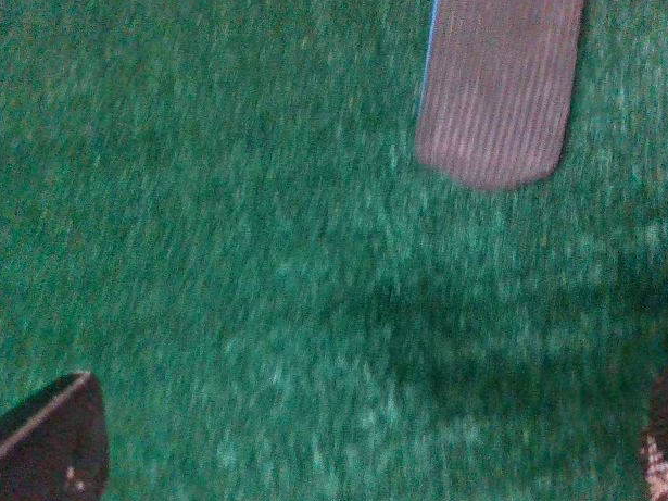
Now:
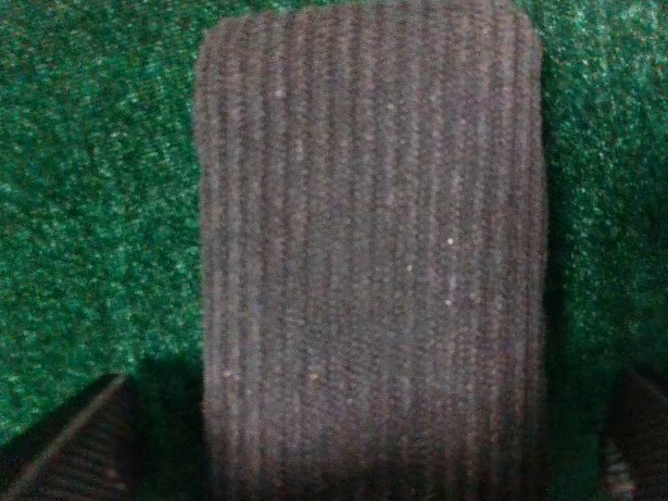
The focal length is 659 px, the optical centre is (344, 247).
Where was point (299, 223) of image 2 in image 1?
out of view
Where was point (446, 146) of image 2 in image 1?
out of view
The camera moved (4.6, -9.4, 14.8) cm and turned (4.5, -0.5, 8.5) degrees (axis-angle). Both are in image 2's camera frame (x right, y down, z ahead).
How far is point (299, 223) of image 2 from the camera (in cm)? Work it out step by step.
Match in image 1: out of view, so can't triangulate
Depth by eye ≈ 10.4 cm
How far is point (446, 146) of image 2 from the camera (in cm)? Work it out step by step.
Match in image 1: out of view, so can't triangulate
Depth by eye ≈ 10.3 cm
